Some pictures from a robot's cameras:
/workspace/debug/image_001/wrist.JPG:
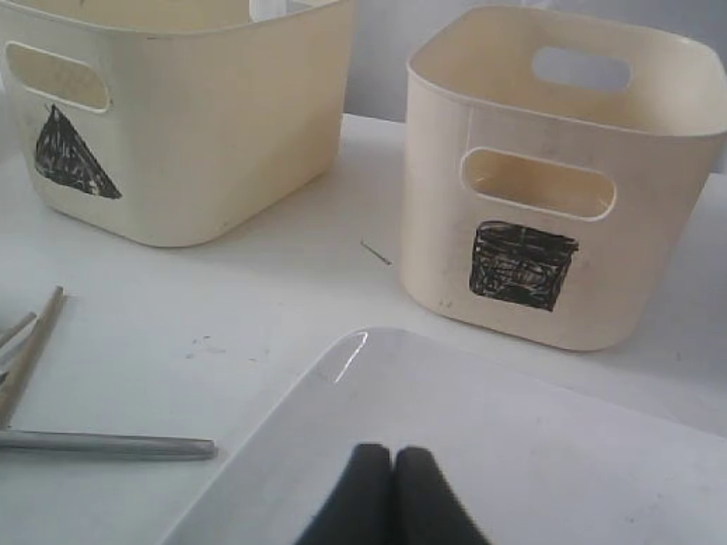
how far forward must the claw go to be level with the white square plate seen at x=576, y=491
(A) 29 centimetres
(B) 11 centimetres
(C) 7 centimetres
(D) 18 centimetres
(D) 18 centimetres
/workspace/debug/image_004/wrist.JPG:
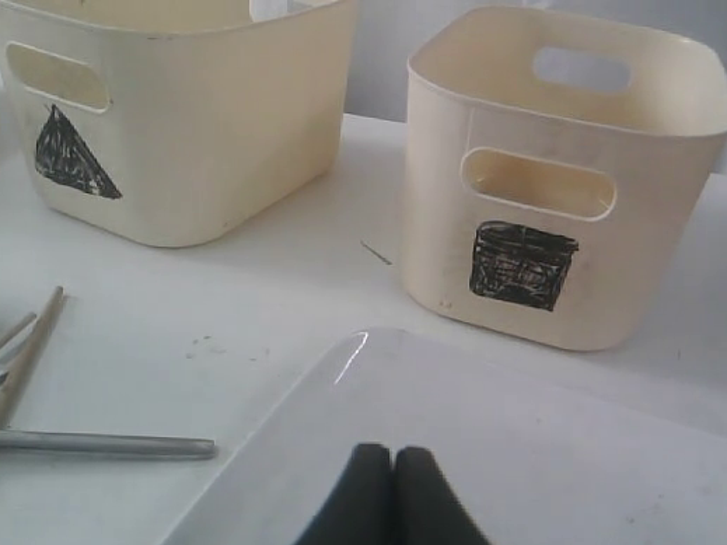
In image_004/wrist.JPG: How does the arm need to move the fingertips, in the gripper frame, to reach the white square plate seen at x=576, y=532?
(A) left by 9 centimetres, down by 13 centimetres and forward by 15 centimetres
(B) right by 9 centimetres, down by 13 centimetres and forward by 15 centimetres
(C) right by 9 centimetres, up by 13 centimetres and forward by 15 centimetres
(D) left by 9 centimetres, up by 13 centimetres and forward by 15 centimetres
(B) right by 9 centimetres, down by 13 centimetres and forward by 15 centimetres
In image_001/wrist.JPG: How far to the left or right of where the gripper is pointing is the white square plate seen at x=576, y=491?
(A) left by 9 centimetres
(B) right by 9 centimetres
(B) right by 9 centimetres
